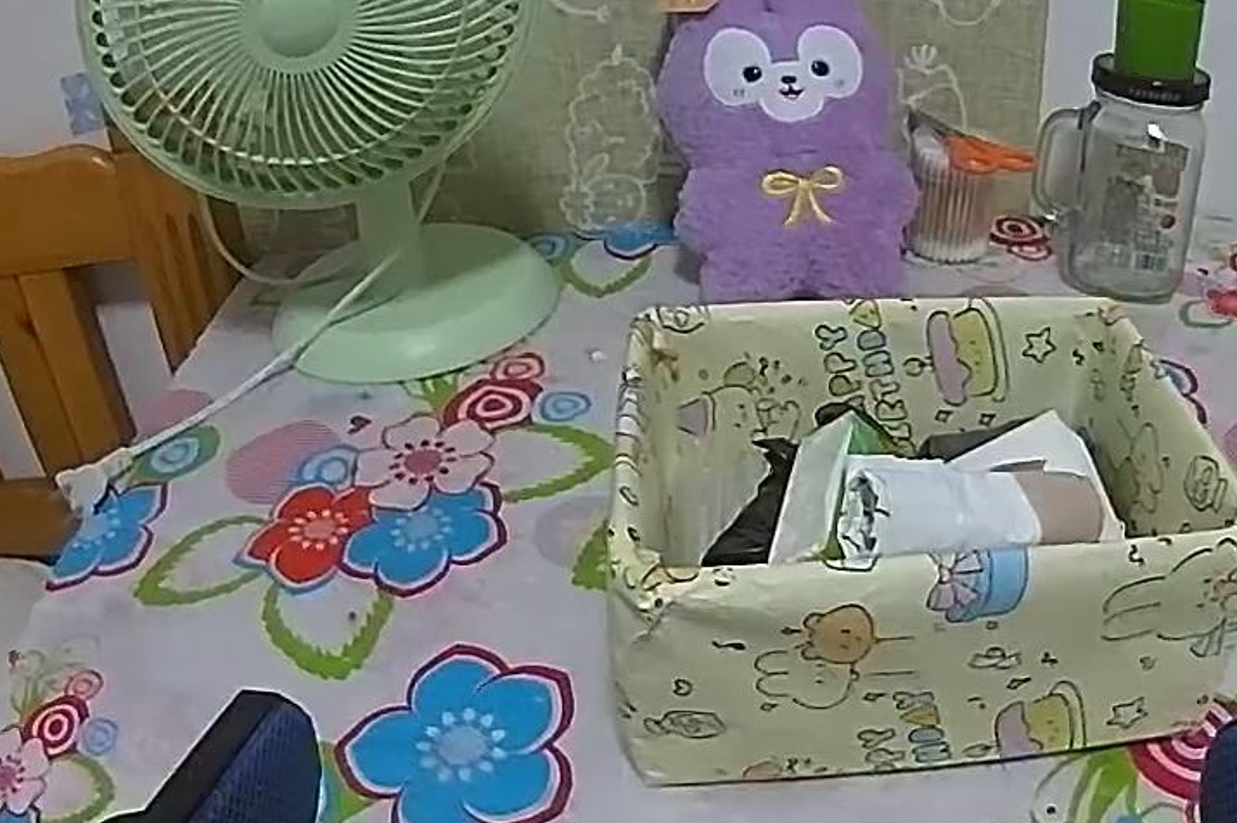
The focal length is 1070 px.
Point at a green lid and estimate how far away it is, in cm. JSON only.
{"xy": [1160, 31], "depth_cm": 54.4}
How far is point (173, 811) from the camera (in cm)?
8.3
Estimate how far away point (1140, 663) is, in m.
0.313
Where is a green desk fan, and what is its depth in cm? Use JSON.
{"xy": [319, 63], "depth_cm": 42.0}
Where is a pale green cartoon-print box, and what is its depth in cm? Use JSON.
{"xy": [922, 666], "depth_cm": 30.1}
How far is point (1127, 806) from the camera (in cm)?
32.3
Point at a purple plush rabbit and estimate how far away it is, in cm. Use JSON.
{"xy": [782, 132], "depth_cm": 57.7}
